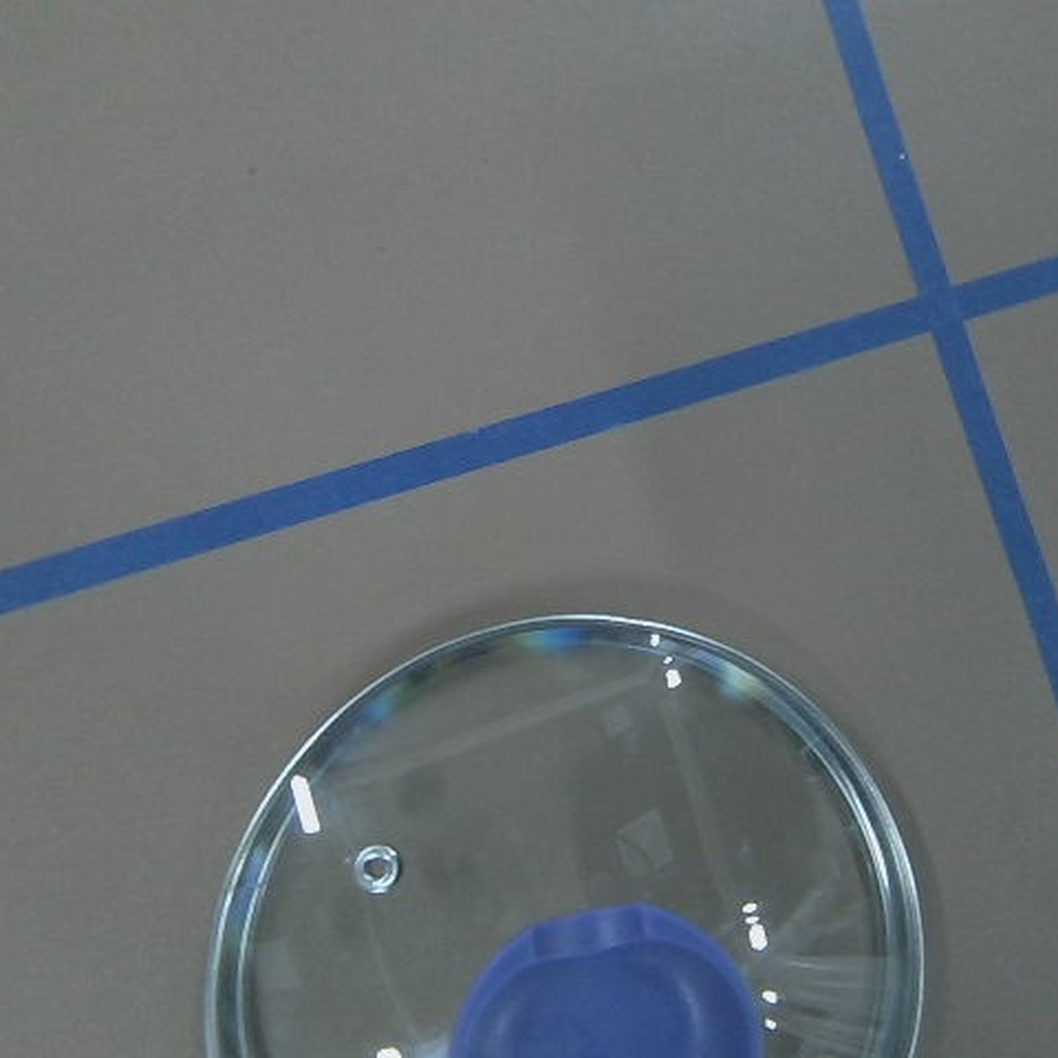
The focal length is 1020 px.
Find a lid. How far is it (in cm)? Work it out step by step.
Location: (587, 750)
Endpoints: (243, 836), (902, 836)
Apparent span = 902 - 243 = 659 px
Actual span ≈ 16.5 cm
Distance from the camera = focal length · actual span / apparent span = 1020 · 16.5 / 659 = 25.5 cm
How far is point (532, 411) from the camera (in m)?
0.262
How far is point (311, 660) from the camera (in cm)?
25.0
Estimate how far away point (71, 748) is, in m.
0.240
